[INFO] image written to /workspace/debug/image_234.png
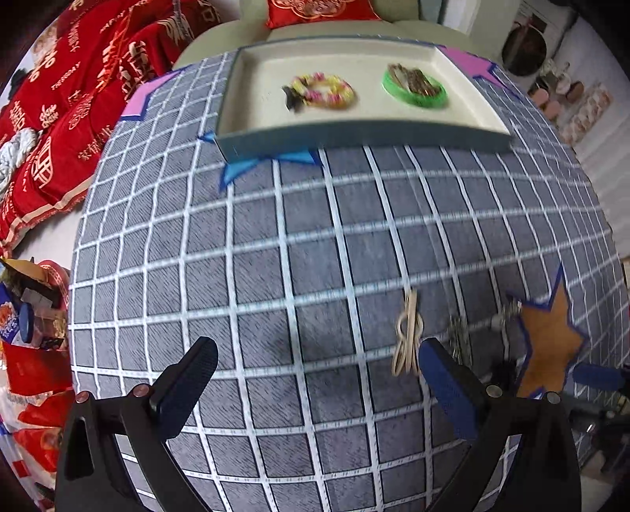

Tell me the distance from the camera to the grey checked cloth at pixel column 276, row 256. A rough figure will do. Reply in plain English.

The grey checked cloth at pixel column 276, row 256 lies at roughly 163 mm from the camera.

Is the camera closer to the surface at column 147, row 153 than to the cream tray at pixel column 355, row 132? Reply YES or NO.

NO

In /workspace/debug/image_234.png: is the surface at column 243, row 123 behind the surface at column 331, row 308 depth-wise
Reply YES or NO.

YES

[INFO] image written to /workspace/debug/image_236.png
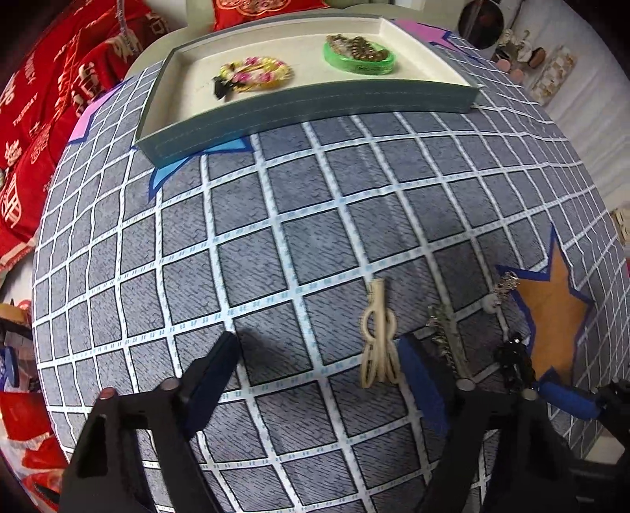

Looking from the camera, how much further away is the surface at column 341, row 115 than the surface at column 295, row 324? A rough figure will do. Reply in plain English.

The distance from the camera to the surface at column 341, row 115 exceeds that to the surface at column 295, row 324 by 38 mm.

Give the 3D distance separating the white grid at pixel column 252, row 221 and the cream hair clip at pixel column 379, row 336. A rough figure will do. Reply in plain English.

A string stretched from the white grid at pixel column 252, row 221 to the cream hair clip at pixel column 379, row 336 would measure 94 mm.

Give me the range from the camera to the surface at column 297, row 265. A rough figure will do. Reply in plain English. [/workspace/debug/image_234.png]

The distance from the camera to the surface at column 297, row 265 is 162 mm.

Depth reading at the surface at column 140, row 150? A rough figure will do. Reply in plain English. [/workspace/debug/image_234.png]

The depth of the surface at column 140, row 150 is 205 mm.

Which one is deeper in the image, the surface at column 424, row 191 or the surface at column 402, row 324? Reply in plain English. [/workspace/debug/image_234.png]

Of the surface at column 402, row 324 and the surface at column 424, row 191, the camera is farther from the surface at column 424, row 191.

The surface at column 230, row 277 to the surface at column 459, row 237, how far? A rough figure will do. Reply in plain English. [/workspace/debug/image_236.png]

In the real scene, the surface at column 230, row 277 and the surface at column 459, row 237 are separated by 140 mm, point to point.

